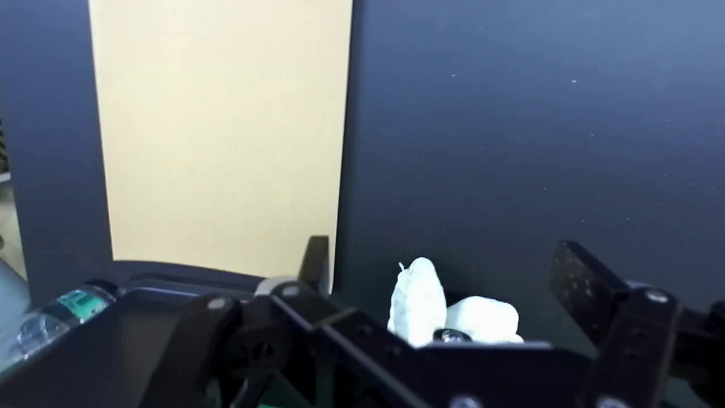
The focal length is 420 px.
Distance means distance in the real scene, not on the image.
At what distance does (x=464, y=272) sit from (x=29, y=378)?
462mm

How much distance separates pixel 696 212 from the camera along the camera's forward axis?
1.452 feet

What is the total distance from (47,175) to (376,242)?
0.45 metres

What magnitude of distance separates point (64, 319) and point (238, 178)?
28.2 centimetres

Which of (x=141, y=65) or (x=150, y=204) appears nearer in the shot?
(x=141, y=65)

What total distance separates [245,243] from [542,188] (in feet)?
1.20

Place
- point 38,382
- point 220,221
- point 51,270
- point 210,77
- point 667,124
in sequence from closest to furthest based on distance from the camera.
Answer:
1. point 38,382
2. point 667,124
3. point 210,77
4. point 220,221
5. point 51,270

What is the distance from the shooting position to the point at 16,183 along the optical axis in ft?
1.86

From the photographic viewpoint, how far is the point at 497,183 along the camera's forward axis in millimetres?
468

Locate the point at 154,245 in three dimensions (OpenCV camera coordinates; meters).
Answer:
(-0.283, 0.053, 0.561)

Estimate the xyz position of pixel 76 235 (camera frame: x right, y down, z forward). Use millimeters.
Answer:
(-399, 41, 576)

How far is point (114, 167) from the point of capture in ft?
1.76

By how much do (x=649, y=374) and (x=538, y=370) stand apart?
0.02 m

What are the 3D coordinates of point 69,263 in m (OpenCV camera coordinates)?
(-0.418, 0.081, 0.591)

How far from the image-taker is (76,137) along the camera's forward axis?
1.753 ft

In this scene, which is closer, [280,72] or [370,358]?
[370,358]

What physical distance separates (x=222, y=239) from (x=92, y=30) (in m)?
0.29

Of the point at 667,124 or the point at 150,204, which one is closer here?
the point at 667,124

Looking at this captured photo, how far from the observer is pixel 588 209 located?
0.46m

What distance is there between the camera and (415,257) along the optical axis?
20.03 inches

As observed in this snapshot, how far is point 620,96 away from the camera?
0.42 m

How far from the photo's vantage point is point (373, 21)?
1.455ft

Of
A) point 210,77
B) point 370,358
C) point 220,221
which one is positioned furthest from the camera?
point 220,221
